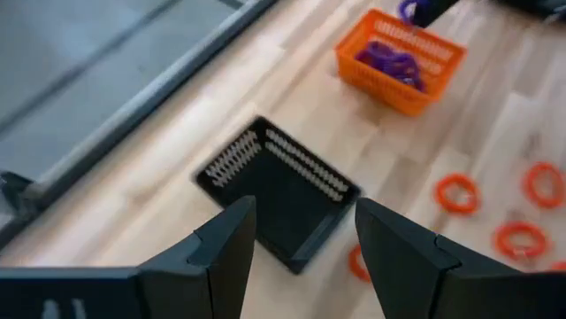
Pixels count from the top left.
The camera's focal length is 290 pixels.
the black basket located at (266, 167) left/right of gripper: left
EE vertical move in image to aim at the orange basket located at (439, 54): up
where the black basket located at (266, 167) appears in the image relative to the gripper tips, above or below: above
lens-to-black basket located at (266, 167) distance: 375 mm
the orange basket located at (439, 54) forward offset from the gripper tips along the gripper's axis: 348 mm
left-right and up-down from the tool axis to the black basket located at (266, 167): left 35 mm and down 79 mm
